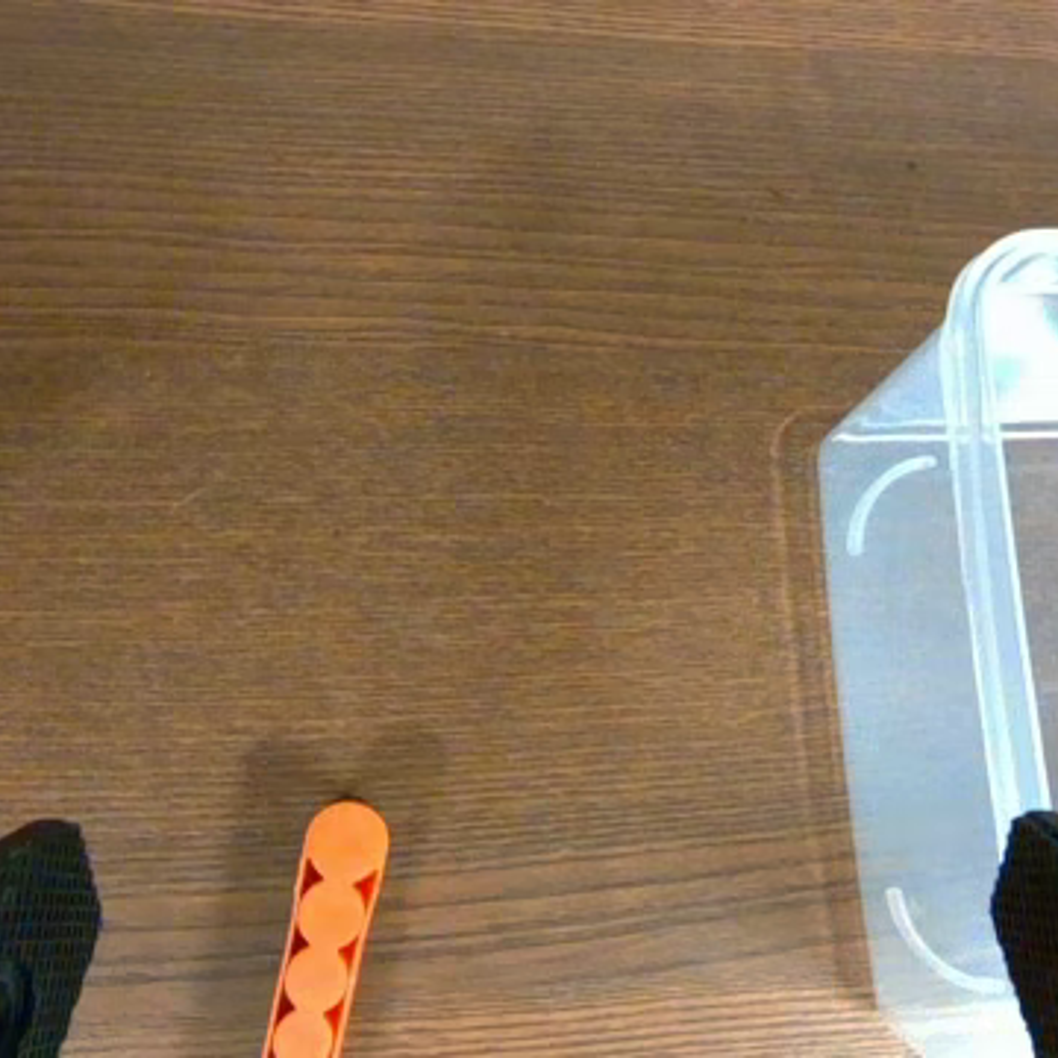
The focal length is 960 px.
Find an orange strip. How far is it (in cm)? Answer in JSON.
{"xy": [345, 847], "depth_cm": 21.9}
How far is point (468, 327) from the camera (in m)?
0.274
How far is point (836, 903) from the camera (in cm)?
25.2
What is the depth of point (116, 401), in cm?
25.8
